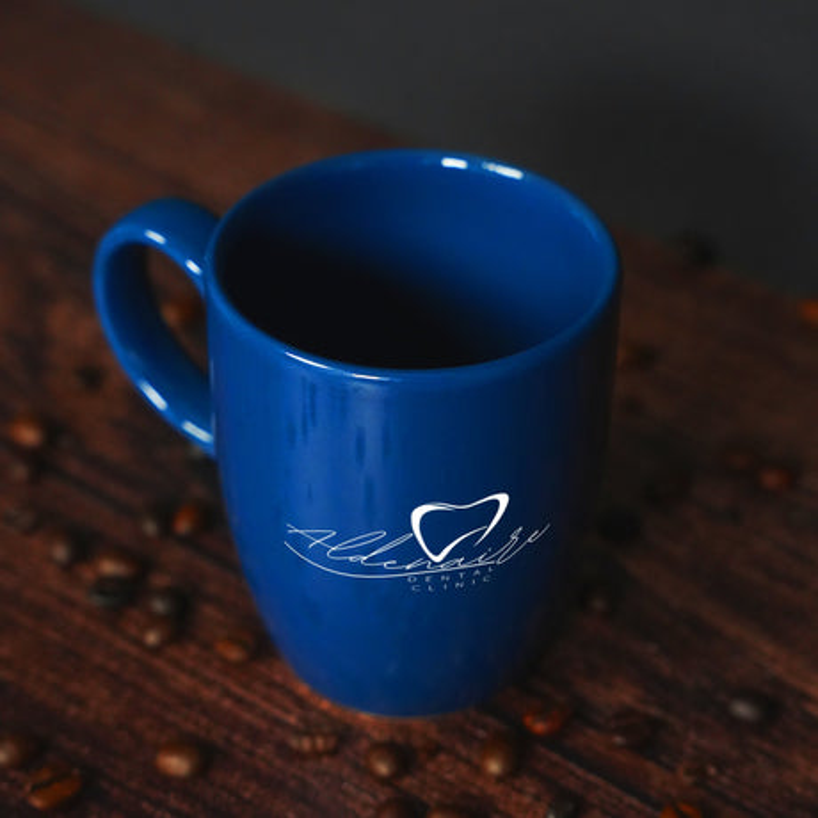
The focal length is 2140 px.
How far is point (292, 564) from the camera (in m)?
0.440
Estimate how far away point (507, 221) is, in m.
0.456
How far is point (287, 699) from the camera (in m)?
0.481
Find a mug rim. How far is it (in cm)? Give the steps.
Pixel: (422, 372)
Endpoints: (205, 276), (617, 265)
Apparent span = √((617 − 205)² + (276 − 265)²) = 412 px
True span ≈ 8.1 cm
Distance from the camera = focal length × true span ÷ apparent span = 2140 × 8.1 ÷ 412 = 42.1 cm
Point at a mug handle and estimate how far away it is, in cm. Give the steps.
Pixel: (144, 315)
Endpoints: (143, 205), (208, 454)
Apparent span = √((208 − 143)² + (454 − 205)²) = 257 px
True span ≈ 5.7 cm
Distance from the camera = focal length × true span ÷ apparent span = 2140 × 5.7 ÷ 257 = 47.5 cm
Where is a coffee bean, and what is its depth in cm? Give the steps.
Pixel: (54, 786)
Endpoints: (27, 799), (80, 774)
Apparent span = √((80 − 27)² + (799 − 774)²) = 59 px
True span ≈ 1.3 cm
Distance from the camera = focal length × true span ÷ apparent span = 2140 × 1.3 ÷ 59 = 47.2 cm
